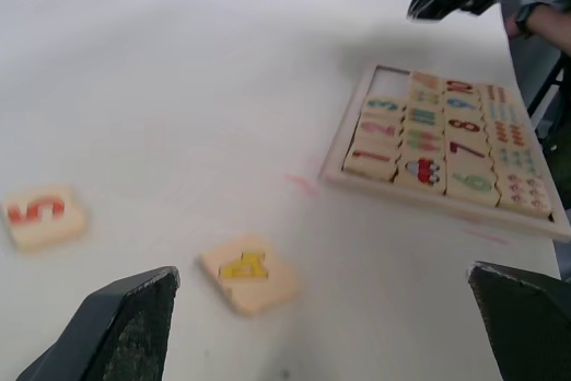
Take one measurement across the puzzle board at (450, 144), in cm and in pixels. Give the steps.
Real size ≈ 12.7 cm
Edge pixels: (343, 118), (547, 169)
Apparent size = √((547 - 343)² + (169 - 118)²) = 210 px
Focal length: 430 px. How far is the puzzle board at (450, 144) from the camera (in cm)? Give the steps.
Distance = focal length × real size / apparent size = 430 × 12.7 / 210 = 26.0 cm
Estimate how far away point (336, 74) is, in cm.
35.6
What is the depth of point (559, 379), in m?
0.070
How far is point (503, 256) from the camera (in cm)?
19.8
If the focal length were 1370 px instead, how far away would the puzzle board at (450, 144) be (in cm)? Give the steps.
Distance = focal length × real size / apparent size = 1370 × 12.7 / 210 = 82.9 cm
